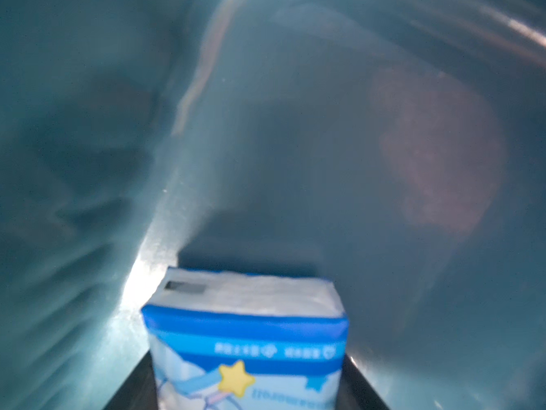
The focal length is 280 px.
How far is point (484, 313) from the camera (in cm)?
8.3
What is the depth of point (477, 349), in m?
0.09
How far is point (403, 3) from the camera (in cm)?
6.8
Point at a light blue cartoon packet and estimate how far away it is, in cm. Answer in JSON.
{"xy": [249, 336], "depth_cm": 6.6}
